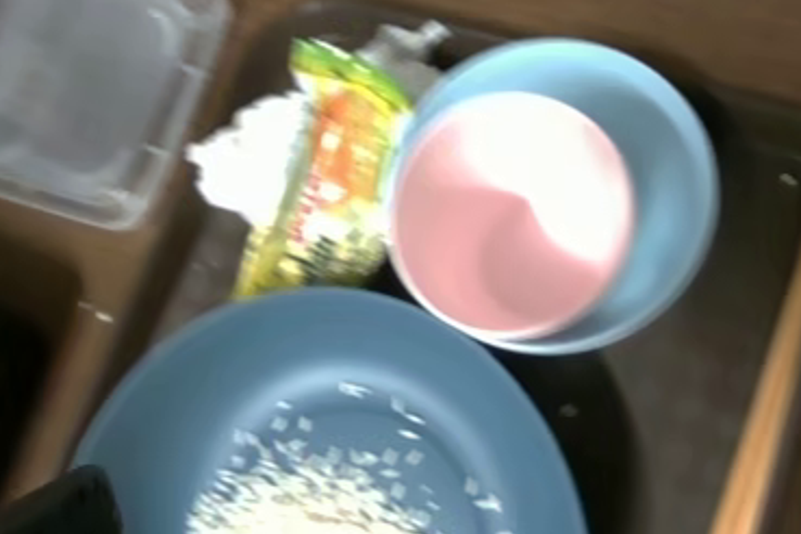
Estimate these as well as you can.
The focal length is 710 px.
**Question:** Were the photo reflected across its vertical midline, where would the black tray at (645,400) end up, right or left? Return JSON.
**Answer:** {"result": "left"}

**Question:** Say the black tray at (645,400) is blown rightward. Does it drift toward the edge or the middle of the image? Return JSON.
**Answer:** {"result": "the edge"}

